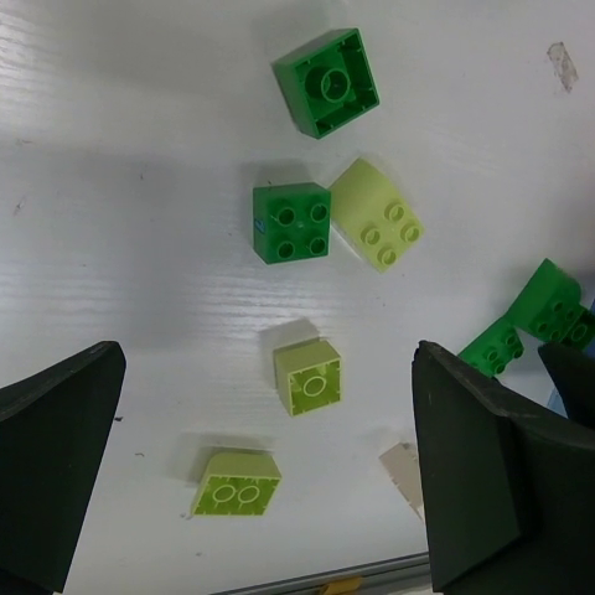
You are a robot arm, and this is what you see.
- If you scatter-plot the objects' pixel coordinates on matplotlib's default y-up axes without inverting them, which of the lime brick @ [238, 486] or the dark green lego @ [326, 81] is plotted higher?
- The lime brick.
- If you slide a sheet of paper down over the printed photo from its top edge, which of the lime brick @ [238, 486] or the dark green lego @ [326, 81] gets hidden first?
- The dark green lego.
